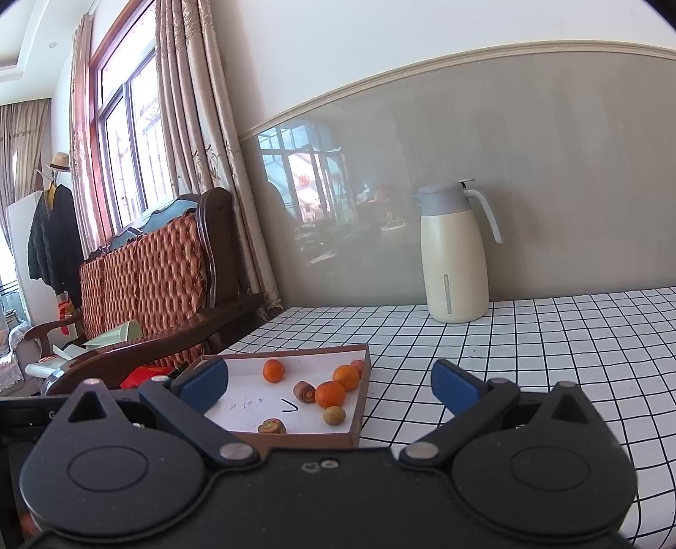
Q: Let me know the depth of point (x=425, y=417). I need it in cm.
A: 36.3cm, roughly.
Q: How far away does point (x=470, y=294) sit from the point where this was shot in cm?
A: About 56.5cm from the camera.
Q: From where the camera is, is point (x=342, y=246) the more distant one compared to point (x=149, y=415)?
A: Yes
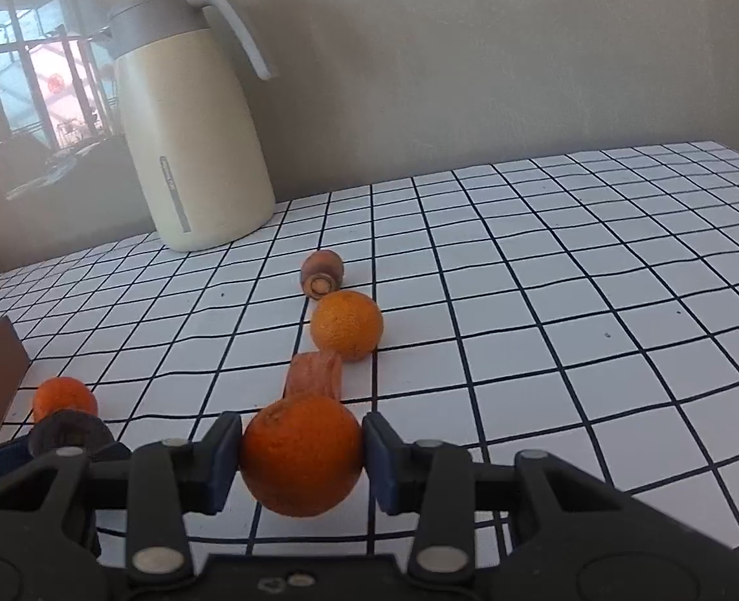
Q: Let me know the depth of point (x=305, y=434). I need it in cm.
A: 11.8cm, roughly.
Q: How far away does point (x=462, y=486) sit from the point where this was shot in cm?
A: About 7.9cm from the camera.
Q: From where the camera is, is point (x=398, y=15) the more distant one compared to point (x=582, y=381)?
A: Yes
